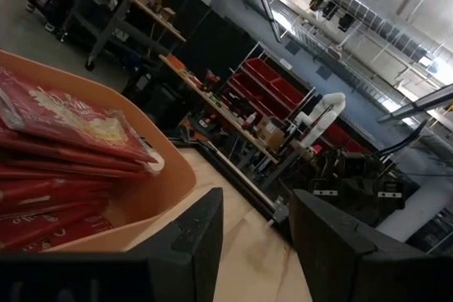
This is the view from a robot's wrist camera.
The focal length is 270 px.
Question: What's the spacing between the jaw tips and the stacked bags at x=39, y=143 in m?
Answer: 0.182 meters.

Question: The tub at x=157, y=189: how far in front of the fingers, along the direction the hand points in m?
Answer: 0.213 meters.

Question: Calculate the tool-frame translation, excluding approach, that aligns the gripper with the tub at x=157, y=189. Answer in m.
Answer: 0.109 meters to the left, 0.105 meters down.

